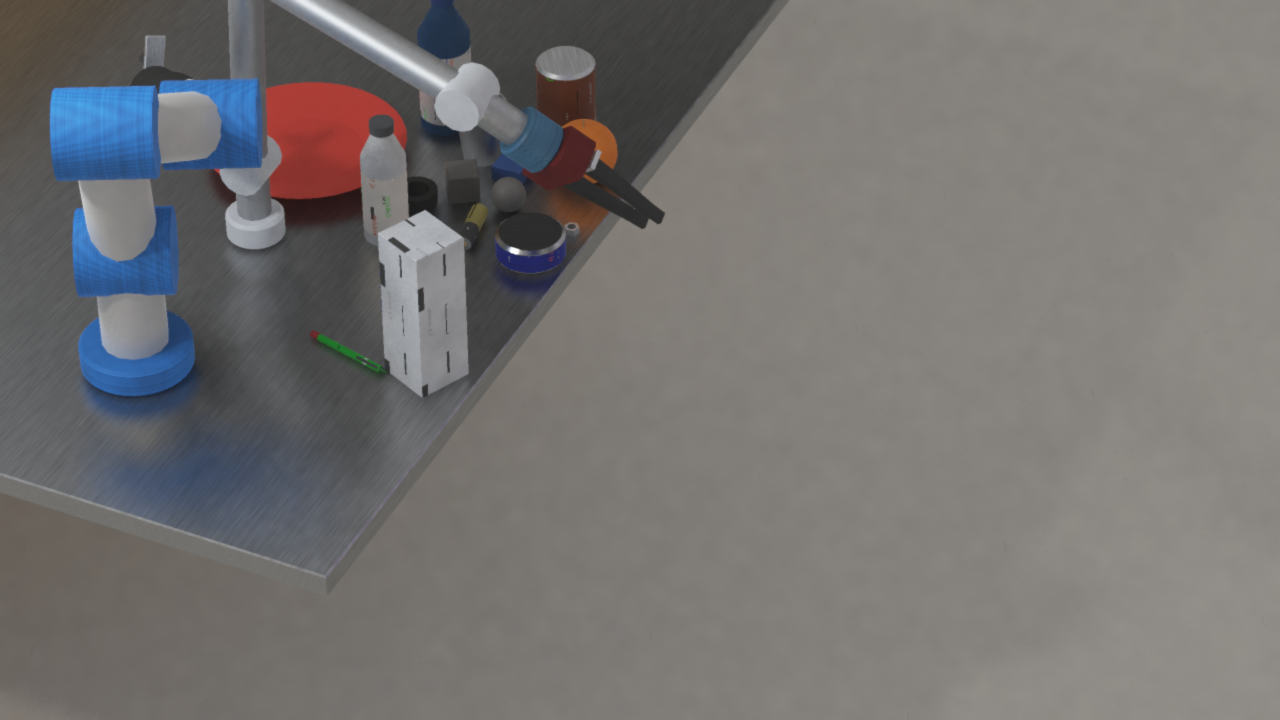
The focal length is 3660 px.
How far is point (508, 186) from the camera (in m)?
4.442
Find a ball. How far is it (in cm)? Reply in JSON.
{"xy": [508, 194], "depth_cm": 444.0}
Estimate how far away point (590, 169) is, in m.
4.092
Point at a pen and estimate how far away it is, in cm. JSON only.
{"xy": [348, 352], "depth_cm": 424.2}
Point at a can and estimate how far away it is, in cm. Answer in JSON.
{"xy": [566, 84], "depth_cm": 450.9}
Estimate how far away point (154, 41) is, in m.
4.280
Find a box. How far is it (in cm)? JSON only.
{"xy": [423, 303], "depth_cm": 410.8}
